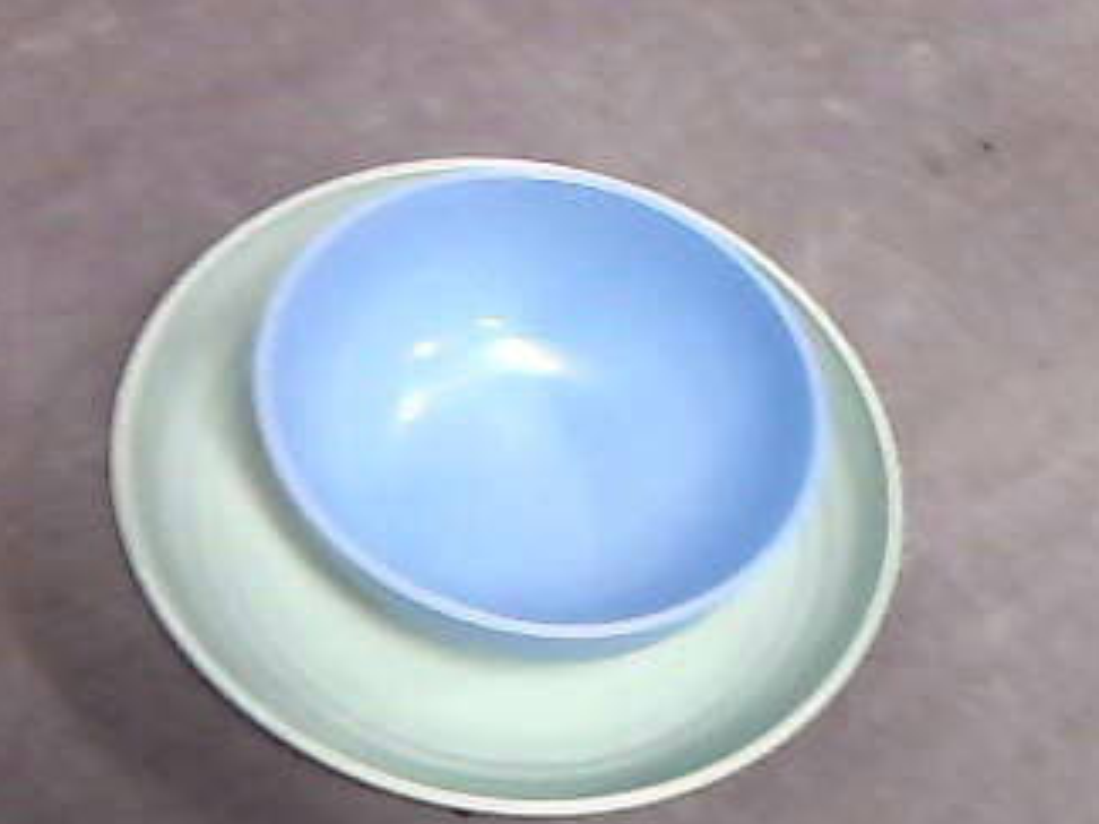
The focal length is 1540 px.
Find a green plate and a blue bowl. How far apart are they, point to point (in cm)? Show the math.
Green plate: at (425, 720), depth: about 37.8 cm
Blue bowl: at (541, 401), depth: about 43.1 cm
Offset across the image: about 8.7 cm
Depth offset = 43.1 - 37.8 = 5.3 cm
Distance = sqrt(offset across the image^2 + depth offset^2) = sqrt(8.7^2 + 5.3^2) = 10.2 cm
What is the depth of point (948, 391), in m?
0.475
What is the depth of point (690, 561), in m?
0.404
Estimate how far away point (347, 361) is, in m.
0.399
